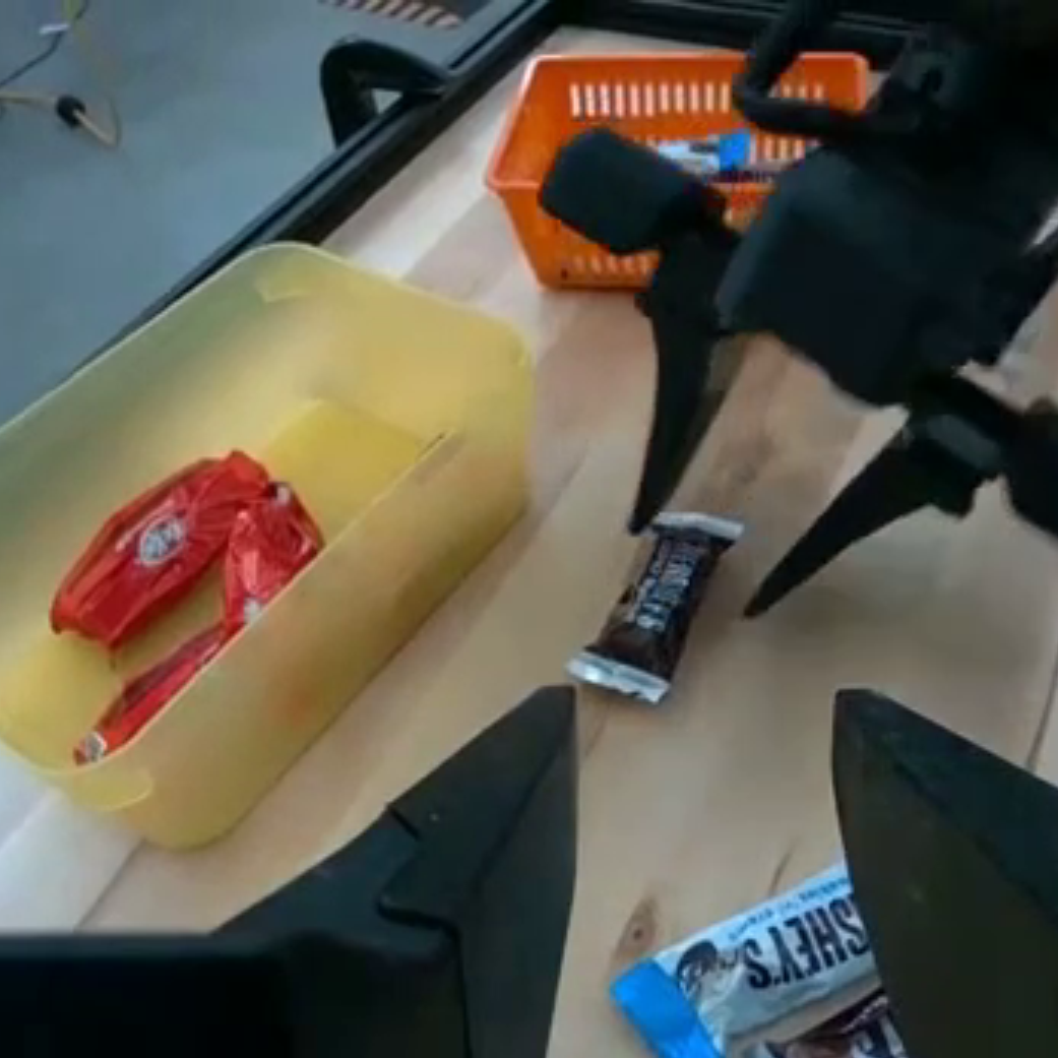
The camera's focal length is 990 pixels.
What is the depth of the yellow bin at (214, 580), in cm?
32.8
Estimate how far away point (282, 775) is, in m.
0.293
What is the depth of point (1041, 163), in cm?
23.8
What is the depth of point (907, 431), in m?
0.268
